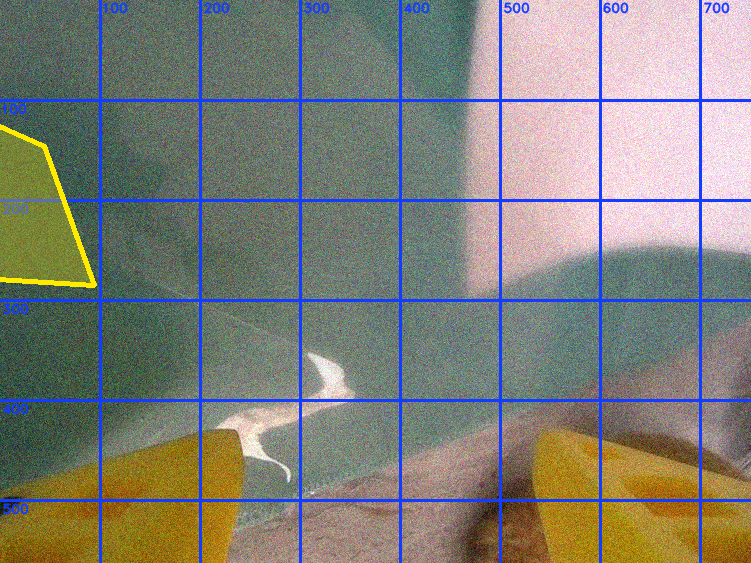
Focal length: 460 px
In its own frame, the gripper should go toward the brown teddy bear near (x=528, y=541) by 5.8 centimeters right and 10.3 centimeters down.
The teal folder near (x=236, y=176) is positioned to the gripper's left.
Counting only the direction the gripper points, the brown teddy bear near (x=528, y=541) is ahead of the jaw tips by 5.3 centimeters.
